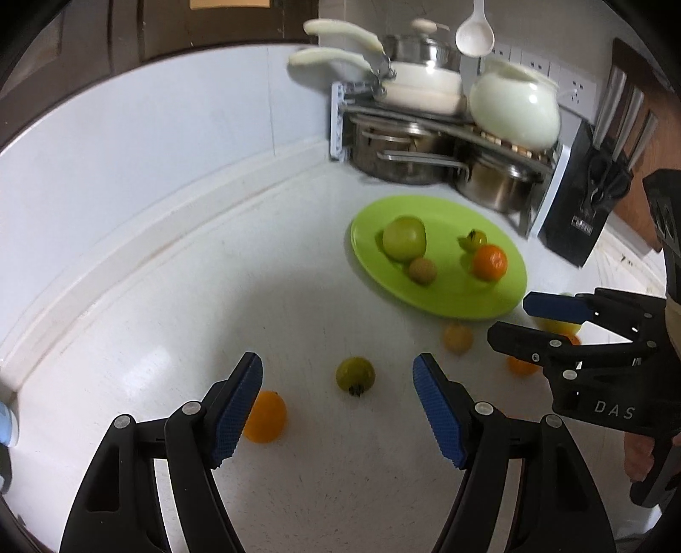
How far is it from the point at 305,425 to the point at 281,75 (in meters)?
0.459

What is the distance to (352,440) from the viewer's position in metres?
0.163

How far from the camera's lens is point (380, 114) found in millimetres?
351

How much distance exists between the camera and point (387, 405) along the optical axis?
0.181 metres

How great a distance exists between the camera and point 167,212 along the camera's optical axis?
0.931 feet

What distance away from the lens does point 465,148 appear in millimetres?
372

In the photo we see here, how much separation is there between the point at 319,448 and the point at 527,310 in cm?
18.4

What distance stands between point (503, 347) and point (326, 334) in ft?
0.472

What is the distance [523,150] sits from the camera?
268mm

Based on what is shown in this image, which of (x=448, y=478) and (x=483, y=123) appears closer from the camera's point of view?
(x=448, y=478)

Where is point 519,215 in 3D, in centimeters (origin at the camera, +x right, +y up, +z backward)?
(34.1, 13.7, -39.1)

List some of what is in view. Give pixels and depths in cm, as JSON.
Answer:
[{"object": "counter", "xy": [170, 298], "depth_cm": 24.5}, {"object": "small green fruit", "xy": [356, 377], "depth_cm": 17.5}, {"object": "green plate", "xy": [438, 298], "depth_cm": 23.5}]

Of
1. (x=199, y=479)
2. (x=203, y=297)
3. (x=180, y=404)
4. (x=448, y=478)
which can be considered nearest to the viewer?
(x=199, y=479)

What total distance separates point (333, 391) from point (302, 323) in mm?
70

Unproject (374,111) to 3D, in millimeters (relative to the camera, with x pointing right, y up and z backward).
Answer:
(60, 289, -352)

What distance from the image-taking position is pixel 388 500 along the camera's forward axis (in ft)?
0.433

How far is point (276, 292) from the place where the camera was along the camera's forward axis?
0.837 feet

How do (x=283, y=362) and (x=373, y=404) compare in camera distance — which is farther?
(x=283, y=362)
